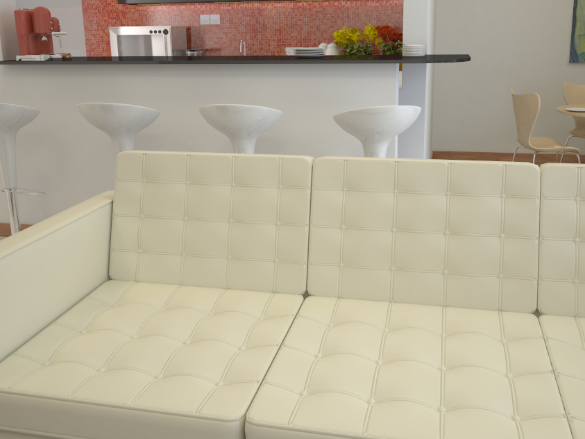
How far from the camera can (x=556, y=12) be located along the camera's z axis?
586 centimetres

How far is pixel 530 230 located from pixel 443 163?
14.3 inches

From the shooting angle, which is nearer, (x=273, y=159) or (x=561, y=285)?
(x=561, y=285)

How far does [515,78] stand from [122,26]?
14.4ft

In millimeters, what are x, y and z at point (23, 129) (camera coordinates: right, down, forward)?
(-1787, -600, 4104)

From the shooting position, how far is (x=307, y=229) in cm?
222

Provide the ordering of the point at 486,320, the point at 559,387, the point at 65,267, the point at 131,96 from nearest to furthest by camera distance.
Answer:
the point at 559,387, the point at 486,320, the point at 65,267, the point at 131,96

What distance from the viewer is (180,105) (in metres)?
3.78

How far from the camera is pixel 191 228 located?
2.33 m

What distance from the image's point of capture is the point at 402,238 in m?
2.14

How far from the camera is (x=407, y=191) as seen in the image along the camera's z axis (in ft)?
7.03

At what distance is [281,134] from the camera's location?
3.68 meters

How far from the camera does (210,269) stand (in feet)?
7.58

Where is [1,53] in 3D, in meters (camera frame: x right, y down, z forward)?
(-1.90, -1.08, 3.98)

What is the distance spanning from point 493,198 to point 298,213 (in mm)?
681

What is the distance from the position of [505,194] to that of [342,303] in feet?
2.20

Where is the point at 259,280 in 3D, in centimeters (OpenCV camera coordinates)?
(-12, 22, 227)

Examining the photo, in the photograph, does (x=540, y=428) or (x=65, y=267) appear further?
(x=65, y=267)

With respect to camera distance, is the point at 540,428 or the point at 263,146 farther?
the point at 263,146

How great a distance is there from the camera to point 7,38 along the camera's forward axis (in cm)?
402

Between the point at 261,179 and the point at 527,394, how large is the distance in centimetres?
114

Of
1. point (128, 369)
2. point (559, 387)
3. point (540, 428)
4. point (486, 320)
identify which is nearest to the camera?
point (540, 428)

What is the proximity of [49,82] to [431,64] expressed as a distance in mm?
2961
